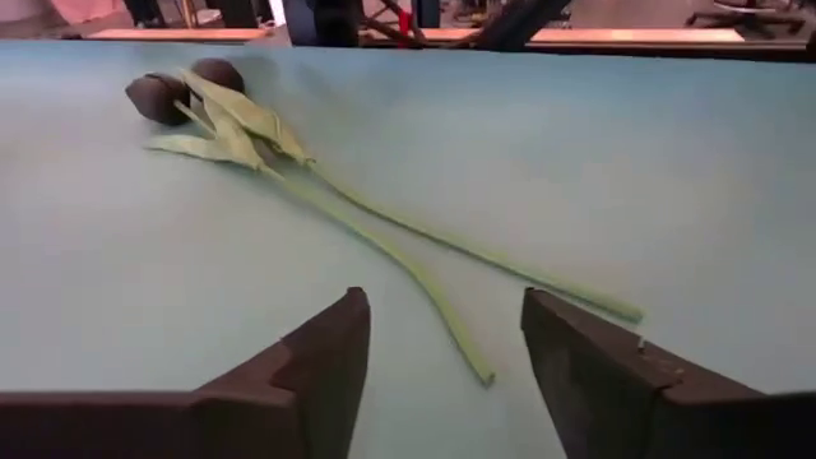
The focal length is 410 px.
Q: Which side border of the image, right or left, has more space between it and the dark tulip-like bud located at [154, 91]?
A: right
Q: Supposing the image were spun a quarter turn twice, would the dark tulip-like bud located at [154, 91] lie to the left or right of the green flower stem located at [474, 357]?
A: right
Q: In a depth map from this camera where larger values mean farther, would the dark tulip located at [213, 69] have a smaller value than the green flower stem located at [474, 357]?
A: no
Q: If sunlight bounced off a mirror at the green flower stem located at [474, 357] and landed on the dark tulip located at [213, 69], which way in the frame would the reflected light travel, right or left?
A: left
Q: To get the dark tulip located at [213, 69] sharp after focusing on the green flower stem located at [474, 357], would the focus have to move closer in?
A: no
